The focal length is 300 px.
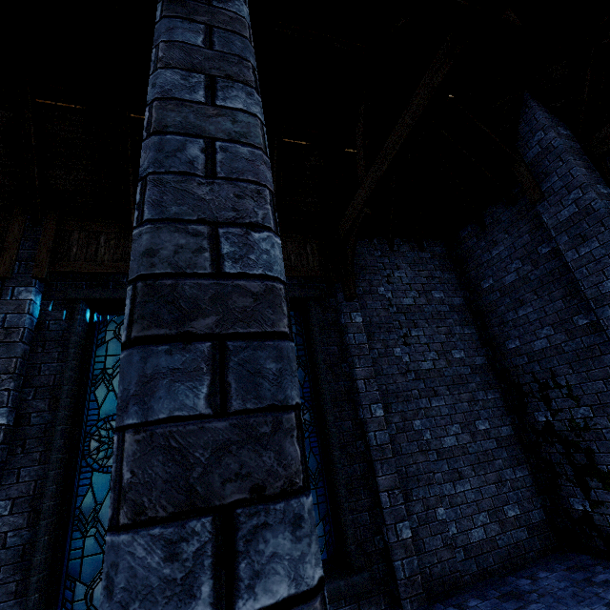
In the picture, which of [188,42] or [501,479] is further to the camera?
[501,479]

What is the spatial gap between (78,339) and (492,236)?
890 cm

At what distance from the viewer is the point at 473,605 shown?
4598 mm

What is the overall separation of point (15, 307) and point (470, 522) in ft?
28.5

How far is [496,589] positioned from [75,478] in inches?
270

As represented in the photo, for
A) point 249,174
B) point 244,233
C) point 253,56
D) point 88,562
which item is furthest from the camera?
point 88,562

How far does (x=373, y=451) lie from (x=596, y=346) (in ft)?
14.3

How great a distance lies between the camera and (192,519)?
0.68 metres

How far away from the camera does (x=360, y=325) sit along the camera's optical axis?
6.61 meters

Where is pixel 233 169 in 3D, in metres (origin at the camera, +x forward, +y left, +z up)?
(1.14, 0.27, 0.51)

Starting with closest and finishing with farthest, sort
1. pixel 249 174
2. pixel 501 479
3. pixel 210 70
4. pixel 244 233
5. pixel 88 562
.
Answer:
pixel 244 233 < pixel 249 174 < pixel 210 70 < pixel 88 562 < pixel 501 479

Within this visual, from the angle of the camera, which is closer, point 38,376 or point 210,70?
point 210,70

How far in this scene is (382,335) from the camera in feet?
22.1

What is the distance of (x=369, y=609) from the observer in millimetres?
4793

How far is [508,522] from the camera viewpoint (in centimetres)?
578

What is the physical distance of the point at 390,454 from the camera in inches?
222

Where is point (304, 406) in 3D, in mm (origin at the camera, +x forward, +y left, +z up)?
(6062, 9, -2018)

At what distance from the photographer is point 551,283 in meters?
6.09

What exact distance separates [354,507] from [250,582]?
561cm

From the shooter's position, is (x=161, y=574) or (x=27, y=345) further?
(x=27, y=345)

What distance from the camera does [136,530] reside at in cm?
65

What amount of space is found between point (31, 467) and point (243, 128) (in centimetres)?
571

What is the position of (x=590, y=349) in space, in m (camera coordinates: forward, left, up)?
(5.48, -5.13, -0.80)
